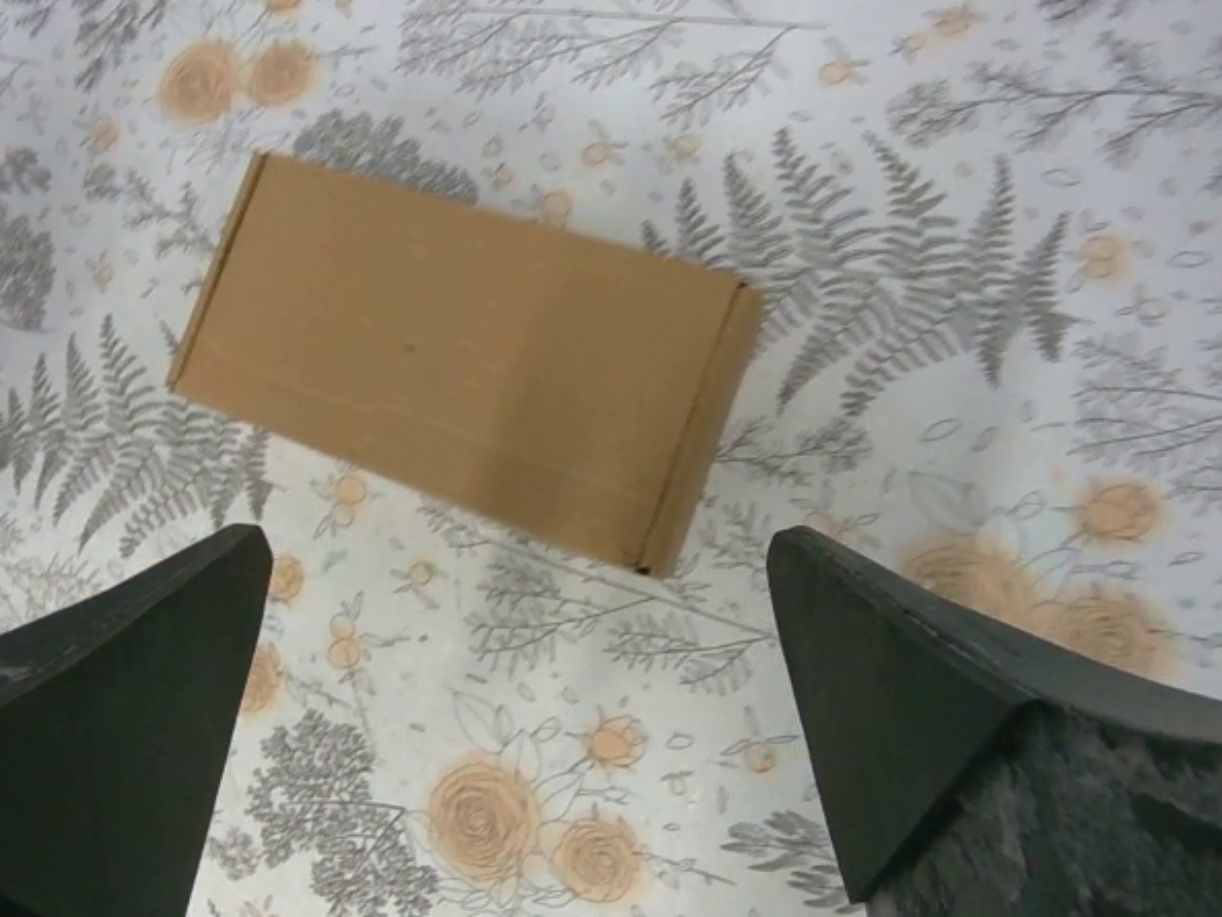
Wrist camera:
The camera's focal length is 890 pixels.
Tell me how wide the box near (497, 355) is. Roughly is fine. 9 cm
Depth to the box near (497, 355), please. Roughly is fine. 28 cm
